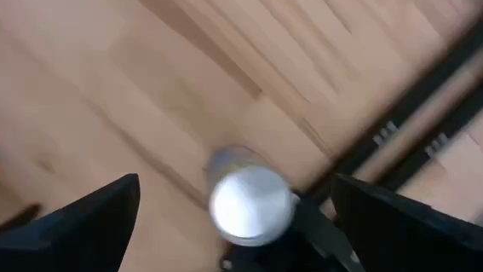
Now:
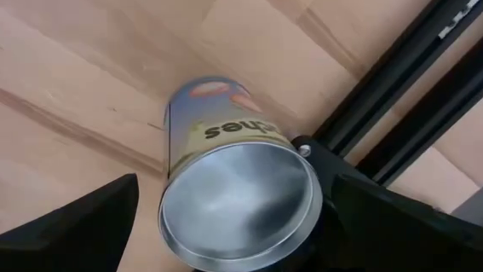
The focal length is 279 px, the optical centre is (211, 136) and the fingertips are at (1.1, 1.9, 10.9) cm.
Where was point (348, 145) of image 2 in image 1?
[326, 200]
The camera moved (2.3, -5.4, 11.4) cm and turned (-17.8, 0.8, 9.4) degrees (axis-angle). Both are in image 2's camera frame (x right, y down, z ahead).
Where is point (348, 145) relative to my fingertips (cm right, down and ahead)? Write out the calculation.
In image 1: (326, 200)
Lens distortion: small
Corrected for the turn = (326, 200) rotated by (17.8, -0.8, -9.4) degrees = (322, 94)
Parallax in y = 94 - 145 = -51 px
Pixels from centre = 94 - 136 = -42 px
Depth = (focal length * move down - pixels from centre * move ahead) / parallax = (279 * (-5.4) - (-42) * 11.4) / (-51) = (-1506.6 - (-478.8)) / (-51) = -1027.8 / (-51) = 20.2 cm
Right of the camera = (x - centre x) * depth / focal length = (348 - 211) * 20.2 / 279 = 9.9 cm
Down from the camera = (y - centre y) * depth / focal length = (145 - 136) * 20.2 / 279 = 0.7 cm
Offset = (right, down, depth) - fingertips = (9.9, 0.7, 20.2) - (1.1, 1.9, 10.9) = (8.8, -1.2, 9.3) cm
Between the fingers? no
